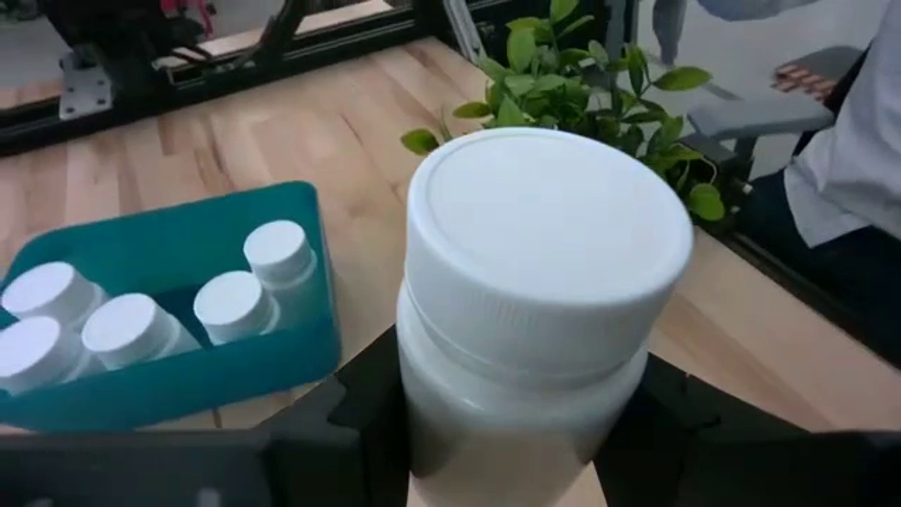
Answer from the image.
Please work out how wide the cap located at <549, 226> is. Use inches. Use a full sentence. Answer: The real-world width of the cap located at <549, 226> is close to 1.2 inches.
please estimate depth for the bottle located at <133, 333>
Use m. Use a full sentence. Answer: Seen from the camera, the bottle located at <133, 333> lies at a depth of 0.227 metres.
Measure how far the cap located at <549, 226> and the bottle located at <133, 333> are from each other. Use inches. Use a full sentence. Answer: As the crow flies, the cap located at <549, 226> to the bottle located at <133, 333> is 9.8 inches.
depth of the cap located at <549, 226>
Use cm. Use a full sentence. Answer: The camera sees the cap located at <549, 226> at a depth of 5.3 centimetres.
